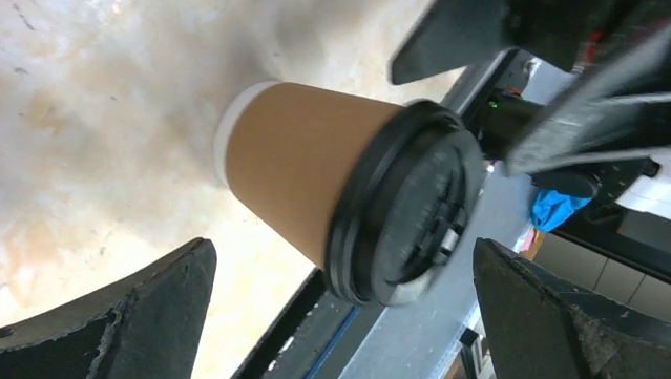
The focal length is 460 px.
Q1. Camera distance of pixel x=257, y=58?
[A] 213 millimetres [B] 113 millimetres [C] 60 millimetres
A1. A

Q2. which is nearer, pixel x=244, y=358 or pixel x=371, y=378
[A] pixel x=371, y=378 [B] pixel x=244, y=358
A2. B

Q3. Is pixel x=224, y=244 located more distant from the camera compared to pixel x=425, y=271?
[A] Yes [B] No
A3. A

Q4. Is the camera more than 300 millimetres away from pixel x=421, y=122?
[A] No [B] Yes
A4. A

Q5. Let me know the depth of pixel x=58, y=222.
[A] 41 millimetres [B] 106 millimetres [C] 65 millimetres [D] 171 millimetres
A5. D

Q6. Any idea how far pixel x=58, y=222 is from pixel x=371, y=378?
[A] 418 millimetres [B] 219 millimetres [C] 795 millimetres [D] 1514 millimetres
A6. A

